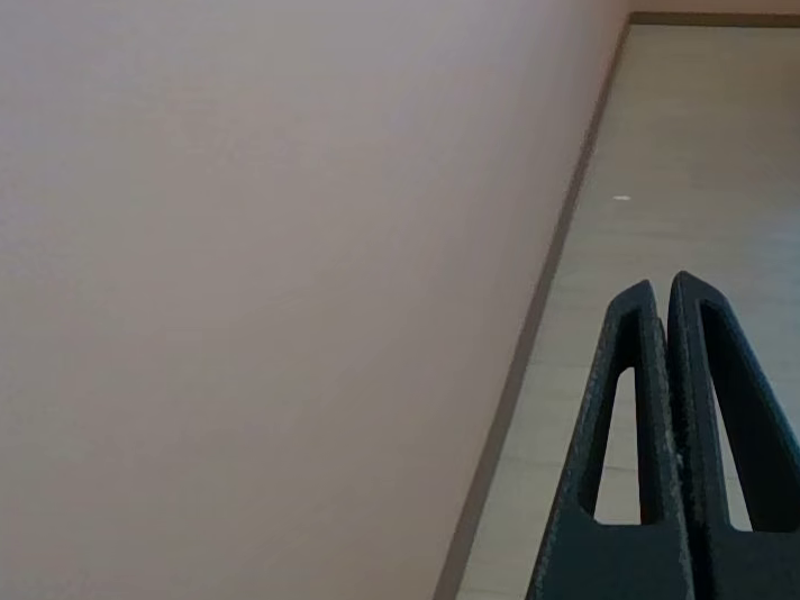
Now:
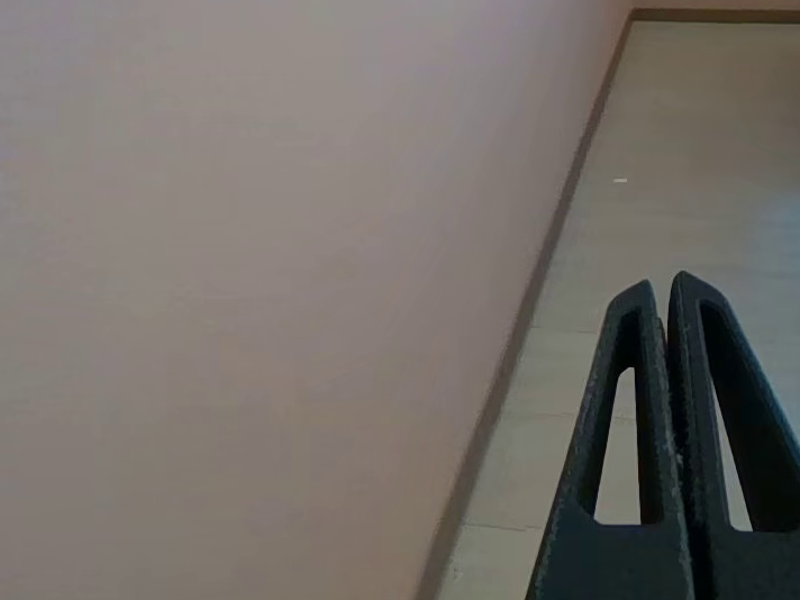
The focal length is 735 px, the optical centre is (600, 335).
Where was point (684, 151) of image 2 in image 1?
[688, 164]
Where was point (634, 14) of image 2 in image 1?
[632, 17]
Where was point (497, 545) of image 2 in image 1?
out of view
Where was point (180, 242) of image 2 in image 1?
[107, 346]
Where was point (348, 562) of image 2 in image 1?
out of view
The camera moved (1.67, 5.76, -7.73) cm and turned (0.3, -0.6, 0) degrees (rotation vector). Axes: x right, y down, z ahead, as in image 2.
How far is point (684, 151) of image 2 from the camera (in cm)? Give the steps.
In image 1: (688, 164)
Lens distortion: small
Corrected for the turn = (688, 164) rotated by (-0.3, 0.6, 0) degrees = (696, 168)
Parallax in y = 168 − 151 = 17 px
Pixels from centre = 168 − 335 = -167 px
Depth = (focal length × move down − pixels from centre × move ahead) / parallax = (735 × 5.76 − (-167) × (-7.73)) / 17 = (4233.6 − 1290.91) / 17 = 2942.69 / 17 = 173.1 cm
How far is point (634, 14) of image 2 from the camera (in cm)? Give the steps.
In image 1: (632, 17)
Lens distortion: small
Corrected for the turn = (632, 17) rotated by (-0.3, 0.6, 0) degrees = (640, 21)
Parallax in y = 21 − 14 = 7 px, too small to triangulate
Estimated depth ≈ 252.4 cm
